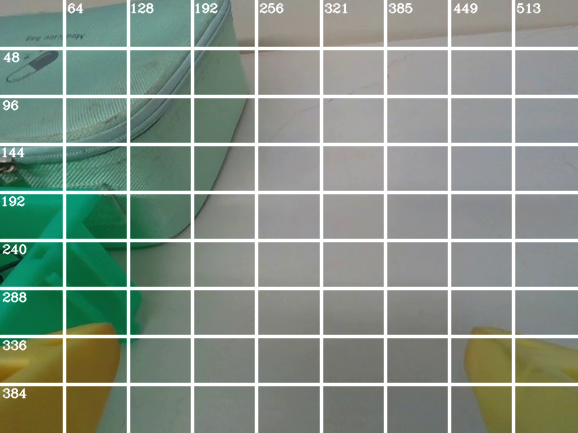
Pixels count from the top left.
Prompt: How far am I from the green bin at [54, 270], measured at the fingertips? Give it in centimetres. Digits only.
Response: 10.1

